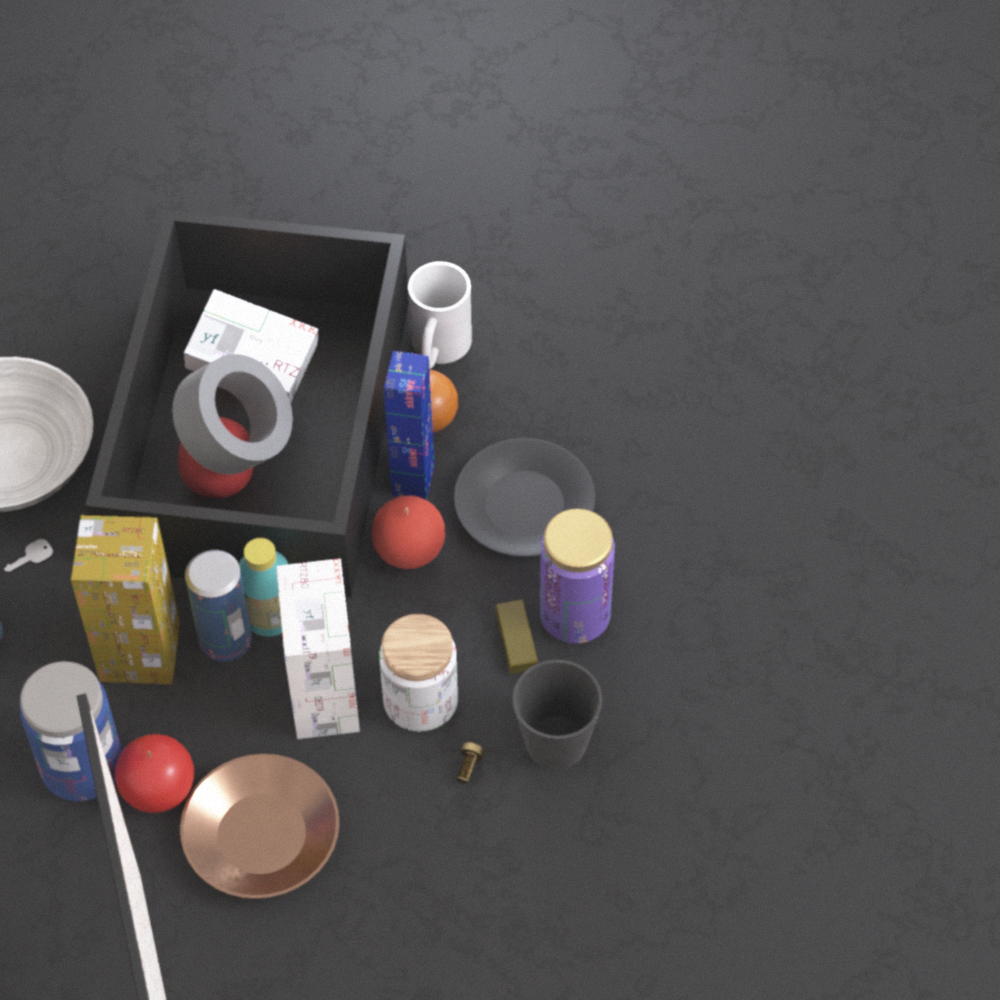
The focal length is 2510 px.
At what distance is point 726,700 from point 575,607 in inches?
7.08

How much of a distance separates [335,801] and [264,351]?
49.3cm

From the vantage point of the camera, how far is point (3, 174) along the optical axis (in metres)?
2.88

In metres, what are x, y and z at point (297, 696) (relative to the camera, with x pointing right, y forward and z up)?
(-0.194, 2.404, -0.188)

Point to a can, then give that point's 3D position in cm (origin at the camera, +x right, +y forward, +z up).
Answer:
(218, 605), at (-27.2, 242.8, -10.2)

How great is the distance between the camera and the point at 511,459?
2.64 meters

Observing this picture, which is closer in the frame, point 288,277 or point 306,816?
point 306,816

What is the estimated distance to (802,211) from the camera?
2.84 meters

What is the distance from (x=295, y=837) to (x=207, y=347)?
0.53 metres

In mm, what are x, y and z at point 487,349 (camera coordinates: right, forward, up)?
(-14, 2736, 164)

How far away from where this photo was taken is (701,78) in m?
2.95

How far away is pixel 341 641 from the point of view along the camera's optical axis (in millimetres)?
2345

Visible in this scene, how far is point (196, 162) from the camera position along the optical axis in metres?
2.88

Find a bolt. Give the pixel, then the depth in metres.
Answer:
(469,760), 2.445 metres

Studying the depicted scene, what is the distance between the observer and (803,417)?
268.4cm

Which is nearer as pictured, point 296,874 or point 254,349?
point 296,874

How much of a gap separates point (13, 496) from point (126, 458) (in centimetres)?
13.8

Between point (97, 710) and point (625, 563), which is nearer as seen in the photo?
point (97, 710)

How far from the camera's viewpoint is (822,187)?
2.86 meters
